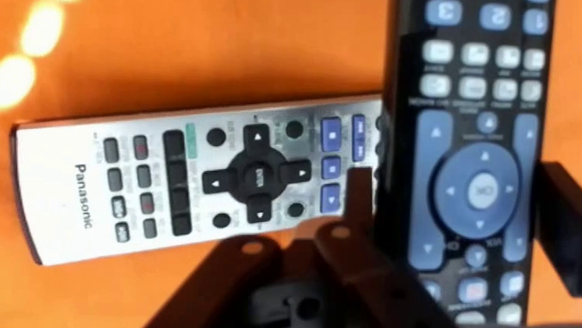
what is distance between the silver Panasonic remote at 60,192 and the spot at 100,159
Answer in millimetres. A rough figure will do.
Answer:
17 mm.
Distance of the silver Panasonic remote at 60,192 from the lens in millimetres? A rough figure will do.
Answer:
197 mm.
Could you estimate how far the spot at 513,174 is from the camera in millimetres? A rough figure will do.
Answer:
149 mm.
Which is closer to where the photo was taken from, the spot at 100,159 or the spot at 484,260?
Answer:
The spot at 484,260.
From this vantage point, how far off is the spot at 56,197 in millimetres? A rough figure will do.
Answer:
197 mm.
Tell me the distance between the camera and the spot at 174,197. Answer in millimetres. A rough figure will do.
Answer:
203 mm.
